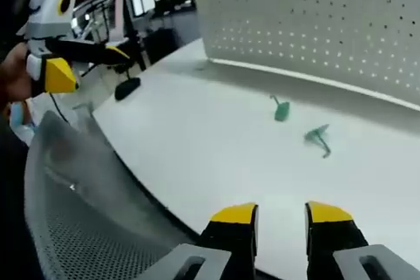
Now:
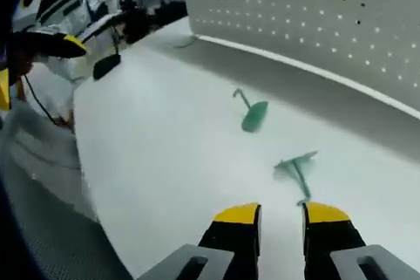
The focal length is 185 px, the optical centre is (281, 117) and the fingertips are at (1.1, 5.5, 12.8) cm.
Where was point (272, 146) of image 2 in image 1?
[299, 127]
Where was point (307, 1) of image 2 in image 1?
[300, 25]
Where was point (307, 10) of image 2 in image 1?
[301, 32]
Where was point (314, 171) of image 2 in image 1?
[331, 141]
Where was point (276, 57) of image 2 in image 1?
[283, 72]
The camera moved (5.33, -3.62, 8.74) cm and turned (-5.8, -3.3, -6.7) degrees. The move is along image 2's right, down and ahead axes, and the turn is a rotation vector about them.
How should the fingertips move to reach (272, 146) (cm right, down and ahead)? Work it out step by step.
Match in image 1: (299, 127)
Lens distortion: small
With the camera's turn undone = (299, 127) rotated by (5.8, 3.3, 6.7) degrees = (310, 111)
Shift in x = 310 - 272 = 38 px
Pixels from centre = 310 - 281 = 29 px
Depth = (focal length * move right - pixels from centre * move ahead) / shift = (185 * 5.33 - 29 * 8.74) / 38 = (986.05 - 253.46) / 38 = 732.59 / 38 = 19.3 cm
Right of the camera = (x - centre x) * depth / focal length = (272 - 281) * 19.3 / 185 = -0.9 cm
Down from the camera = (y - centre y) * depth / focal length = (146 - 117) * 19.3 / 185 = 3.0 cm
From the fingertips = (right, down, depth) - fingertips = (-0.9, 3.0, 19.3) - (1.1, 5.5, 12.8) = (-2.0, -2.5, 6.5) cm
Between the fingers? no
